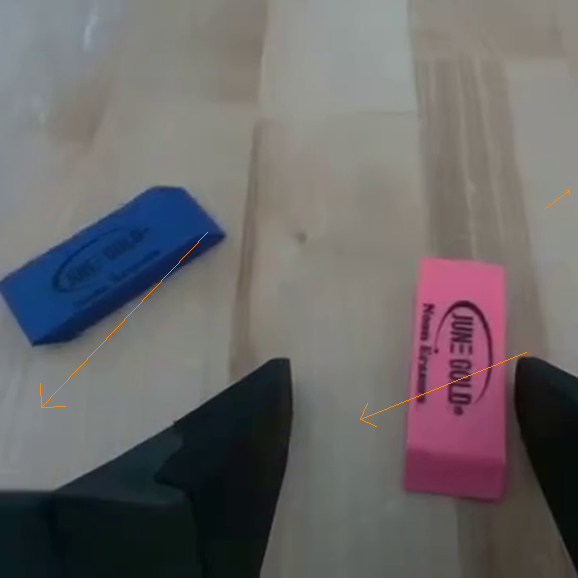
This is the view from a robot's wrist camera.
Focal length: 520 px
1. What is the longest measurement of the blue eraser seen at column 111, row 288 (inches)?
2in.
